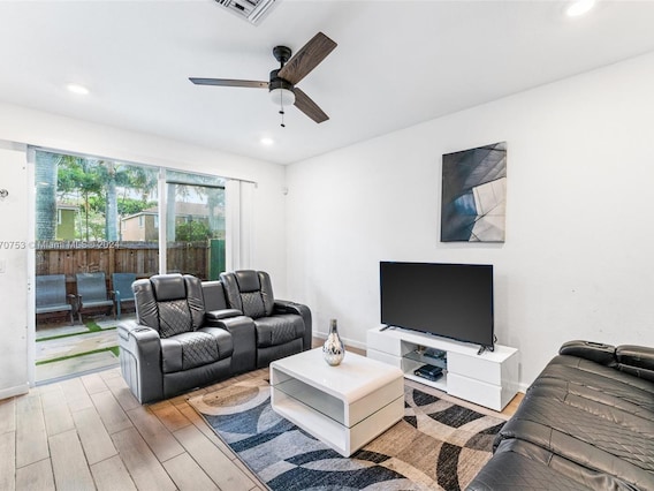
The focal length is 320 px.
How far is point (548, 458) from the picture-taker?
114 cm

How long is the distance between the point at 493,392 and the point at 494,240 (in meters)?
1.27

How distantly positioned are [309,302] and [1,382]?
3.21m

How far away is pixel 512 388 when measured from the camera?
2648mm

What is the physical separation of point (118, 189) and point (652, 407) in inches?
187

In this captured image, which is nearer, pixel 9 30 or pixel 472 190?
pixel 9 30

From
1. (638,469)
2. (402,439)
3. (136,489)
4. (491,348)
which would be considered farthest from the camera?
(491,348)

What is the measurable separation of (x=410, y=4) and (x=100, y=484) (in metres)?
3.15

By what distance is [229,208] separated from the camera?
14.9 ft

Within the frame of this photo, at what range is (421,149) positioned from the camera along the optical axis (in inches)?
134

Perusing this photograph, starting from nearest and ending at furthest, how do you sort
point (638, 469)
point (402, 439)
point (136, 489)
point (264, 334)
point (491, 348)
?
point (638, 469)
point (136, 489)
point (402, 439)
point (491, 348)
point (264, 334)

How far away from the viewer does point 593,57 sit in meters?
2.18

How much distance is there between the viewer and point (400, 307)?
3.32 m

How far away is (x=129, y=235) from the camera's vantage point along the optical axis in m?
3.82

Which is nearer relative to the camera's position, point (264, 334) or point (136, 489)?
point (136, 489)

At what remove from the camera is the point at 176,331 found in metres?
3.23

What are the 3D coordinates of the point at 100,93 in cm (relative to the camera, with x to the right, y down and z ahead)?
(-192, -129, 284)

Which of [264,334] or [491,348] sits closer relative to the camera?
[491,348]

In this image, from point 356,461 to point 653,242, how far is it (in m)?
2.45

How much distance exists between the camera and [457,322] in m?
2.86

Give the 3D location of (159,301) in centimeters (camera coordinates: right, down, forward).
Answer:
(-165, 55, 326)

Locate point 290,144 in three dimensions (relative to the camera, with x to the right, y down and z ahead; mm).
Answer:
(-459, -1296, 4185)

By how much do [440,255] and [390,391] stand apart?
1546 mm
